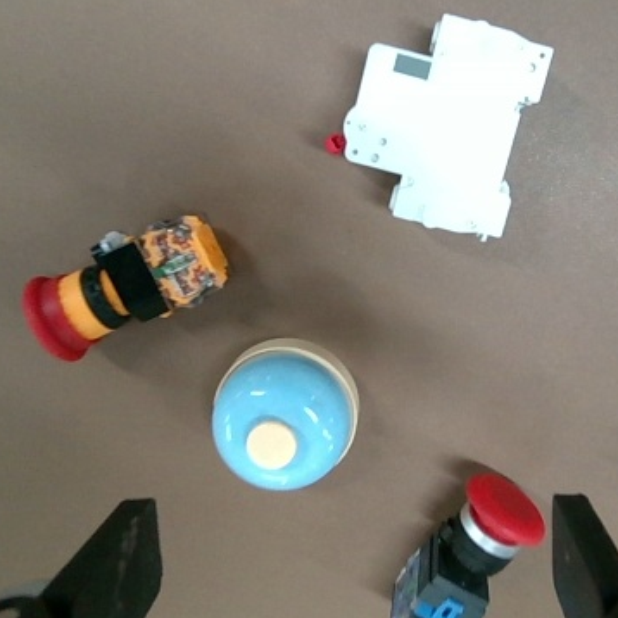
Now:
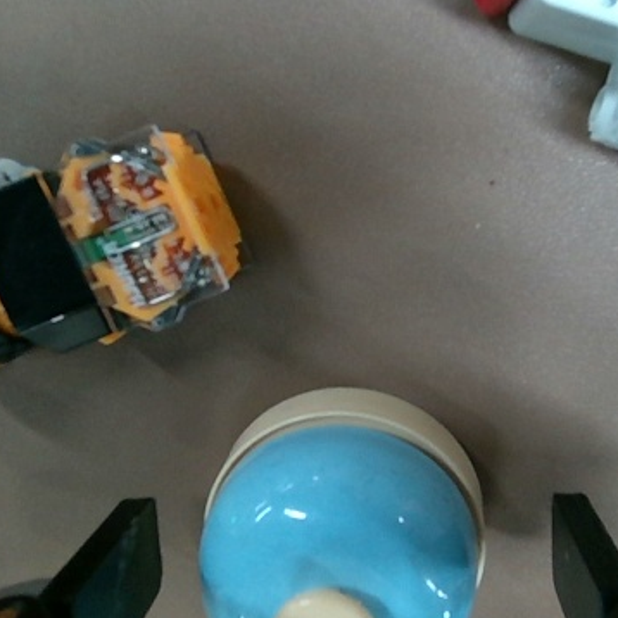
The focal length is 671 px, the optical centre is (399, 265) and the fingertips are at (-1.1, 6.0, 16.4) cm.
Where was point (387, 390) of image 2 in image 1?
[304, 338]
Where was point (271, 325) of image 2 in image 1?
[243, 307]
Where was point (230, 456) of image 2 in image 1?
[225, 375]
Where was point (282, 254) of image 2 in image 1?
[248, 270]
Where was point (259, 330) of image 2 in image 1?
[237, 310]
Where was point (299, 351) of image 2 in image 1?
[258, 319]
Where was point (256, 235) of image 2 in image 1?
[235, 262]
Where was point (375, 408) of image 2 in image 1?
[297, 346]
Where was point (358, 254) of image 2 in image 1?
[285, 269]
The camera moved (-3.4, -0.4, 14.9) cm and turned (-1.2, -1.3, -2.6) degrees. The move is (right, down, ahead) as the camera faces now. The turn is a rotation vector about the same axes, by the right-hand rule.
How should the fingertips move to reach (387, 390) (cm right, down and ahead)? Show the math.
Match in image 1: (304, 338)
Lens distortion: small
Corrected for the turn = (304, 338) rotated by (1.2, 1.3, 2.6) degrees = (317, 320)
Disparity in x = 317 - 387 = -70 px
Pixels from centre = 317 - 399 = -82 px
Depth = (focal length × move right - pixels from centre × move ahead) / disparity = (671 × (-3.4) - (-82) × 14.9) / (-70) = (-2281.4 - (-1221.8)) / (-70) = -1059.6 / (-70) = 15.1 cm
Right of the camera = (x - centre x) × depth / focal length = (387 - 399) × 15.1 / 671 = -0.3 cm
Down from the camera = (y - centre y) × depth / focal length = (390 - 265) × 15.1 / 671 = 2.8 cm
From the fingertips = (right, down, depth) - fingertips = (-0.3, 2.8, 15.1) - (-1.1, 6.0, 16.4) = (0.8, -3.2, -1.3) cm
Would closing now pinch that exact spot? no
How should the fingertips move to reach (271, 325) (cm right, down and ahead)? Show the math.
Match in image 1: (243, 307)
Lens distortion: small
Corrected for the turn = (243, 307) rotated by (1.2, 1.3, 2.6) degrees = (258, 286)
Disparity in y = 286 - 325 = -39 px
Pixels from centre = 286 - 265 = 21 px
Depth = (focal length × move down - pixels from centre × move ahead) / disparity = (671 × (-0.4) - 21 × 14.9) / (-39) = (-268.4 - 312.9) / (-39) = -581.3 / (-39) = 14.9 cm
Right of the camera = (x - centre x) × depth / focal length = (271 - 399) × 14.9 / 671 = -2.8 cm
Down from the camera = (y - centre y) × depth / focal length = (325 - 265) × 14.9 / 671 = 1.3 cm
From the fingertips = (right, down, depth) - fingertips = (-2.8, 1.3, 14.9) - (-1.1, 6.0, 16.4) = (-1.7, -4.7, -1.5) cm
Would closing now pinch that exact spot? no
